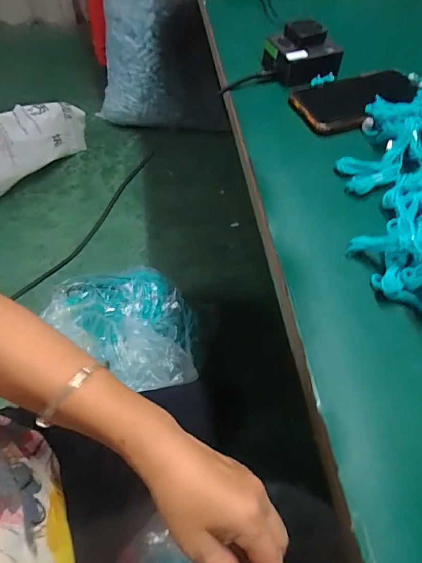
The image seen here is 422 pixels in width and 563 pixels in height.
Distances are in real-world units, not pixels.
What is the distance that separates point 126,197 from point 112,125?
433 mm

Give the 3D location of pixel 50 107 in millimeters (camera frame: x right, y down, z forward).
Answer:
(-582, -628, 1433)

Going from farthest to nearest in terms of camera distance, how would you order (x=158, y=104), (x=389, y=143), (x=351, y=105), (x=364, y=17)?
(x=158, y=104), (x=364, y=17), (x=351, y=105), (x=389, y=143)

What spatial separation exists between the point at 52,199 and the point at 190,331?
2.809 ft

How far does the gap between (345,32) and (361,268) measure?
89.2 centimetres

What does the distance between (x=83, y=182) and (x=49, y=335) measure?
1.294 metres

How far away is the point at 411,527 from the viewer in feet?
0.870

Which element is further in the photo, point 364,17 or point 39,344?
point 364,17

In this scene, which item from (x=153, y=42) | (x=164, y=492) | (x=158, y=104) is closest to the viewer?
(x=164, y=492)

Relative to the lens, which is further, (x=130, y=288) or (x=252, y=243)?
(x=252, y=243)

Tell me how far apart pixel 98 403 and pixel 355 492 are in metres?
0.184

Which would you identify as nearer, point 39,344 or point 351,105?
point 39,344

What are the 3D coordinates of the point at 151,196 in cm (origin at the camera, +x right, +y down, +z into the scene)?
(-21.8, -31.0, 147.0)

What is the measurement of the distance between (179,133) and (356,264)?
130.7 centimetres

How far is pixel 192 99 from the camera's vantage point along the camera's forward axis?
4.519 feet

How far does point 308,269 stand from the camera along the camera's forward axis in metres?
0.361

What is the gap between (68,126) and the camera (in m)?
1.484

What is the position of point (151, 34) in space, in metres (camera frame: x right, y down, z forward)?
(-0.194, -0.798, 1.284)

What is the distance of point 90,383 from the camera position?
30.7 centimetres

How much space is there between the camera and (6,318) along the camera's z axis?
304 millimetres

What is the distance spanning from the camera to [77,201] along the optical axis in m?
1.466

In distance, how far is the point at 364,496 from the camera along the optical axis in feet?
0.852

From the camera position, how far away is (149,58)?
53.96 inches
